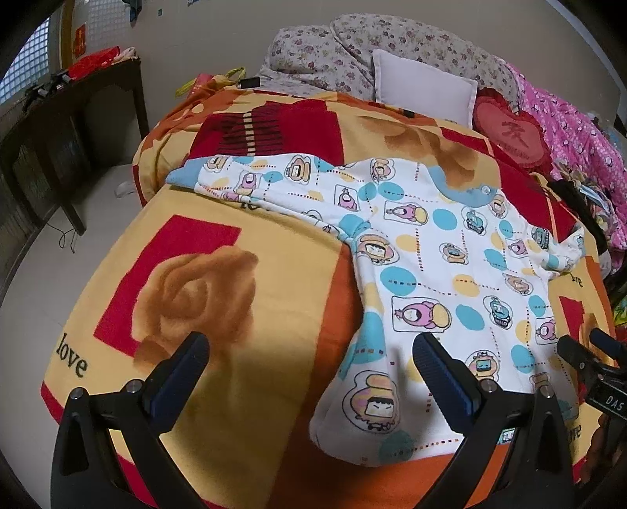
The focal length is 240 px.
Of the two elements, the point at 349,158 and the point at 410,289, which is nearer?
the point at 410,289

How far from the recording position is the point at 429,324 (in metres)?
0.149

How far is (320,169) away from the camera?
25.8 cm

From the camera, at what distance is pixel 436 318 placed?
152 mm

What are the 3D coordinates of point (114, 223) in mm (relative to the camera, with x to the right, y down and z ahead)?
(-1074, -219, 975)

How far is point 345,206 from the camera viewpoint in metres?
0.238

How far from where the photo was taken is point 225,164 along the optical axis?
258mm

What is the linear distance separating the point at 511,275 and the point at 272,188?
0.929 ft

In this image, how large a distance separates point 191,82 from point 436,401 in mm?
1458

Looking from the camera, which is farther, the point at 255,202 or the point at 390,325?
the point at 255,202

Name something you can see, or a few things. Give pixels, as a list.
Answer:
- dark wooden table [49, 156]
- floral quilt [353, 43]

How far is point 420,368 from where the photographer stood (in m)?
0.098

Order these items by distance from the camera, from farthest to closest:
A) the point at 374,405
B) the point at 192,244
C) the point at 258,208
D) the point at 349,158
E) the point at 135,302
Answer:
the point at 349,158, the point at 258,208, the point at 192,244, the point at 135,302, the point at 374,405

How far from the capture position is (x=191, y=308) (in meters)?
0.166

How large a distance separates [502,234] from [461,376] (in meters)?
0.270

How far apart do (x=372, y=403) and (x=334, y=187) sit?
21.3 centimetres

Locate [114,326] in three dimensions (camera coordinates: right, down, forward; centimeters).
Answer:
(-16.5, 5.3, 14.7)

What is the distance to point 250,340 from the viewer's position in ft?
0.517
